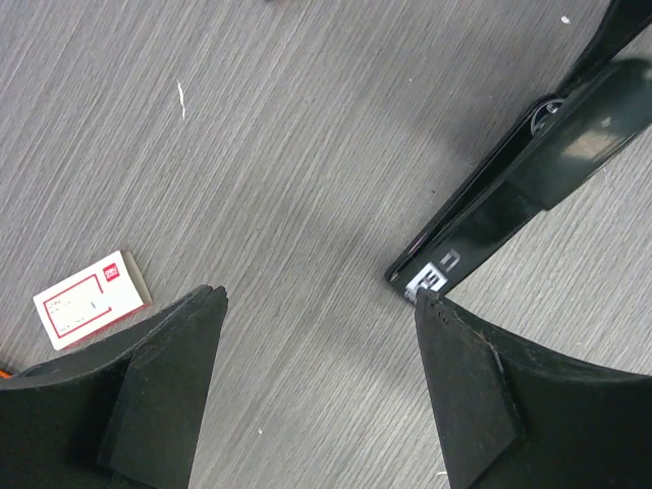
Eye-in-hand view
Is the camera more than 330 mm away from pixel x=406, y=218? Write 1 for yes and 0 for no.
0

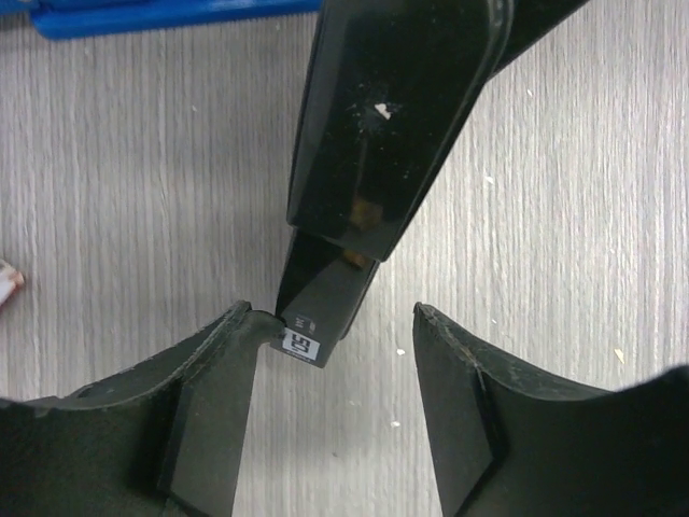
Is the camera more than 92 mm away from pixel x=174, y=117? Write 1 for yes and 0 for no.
1

